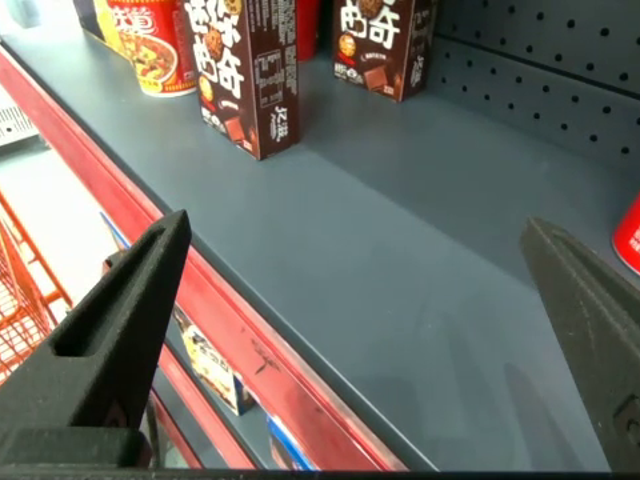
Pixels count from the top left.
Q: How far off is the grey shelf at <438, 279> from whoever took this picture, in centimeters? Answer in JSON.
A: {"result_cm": 27.4}
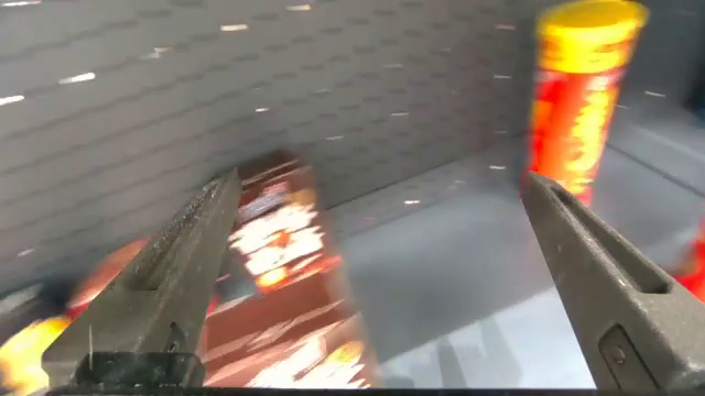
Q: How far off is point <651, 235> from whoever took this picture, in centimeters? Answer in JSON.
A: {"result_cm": 37.0}
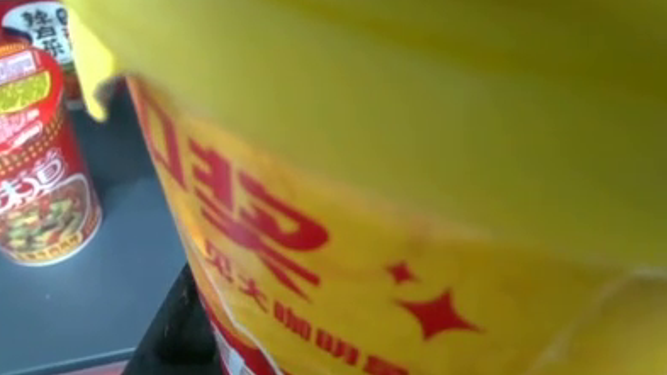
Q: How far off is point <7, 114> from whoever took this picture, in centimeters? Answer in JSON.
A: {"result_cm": 26.6}
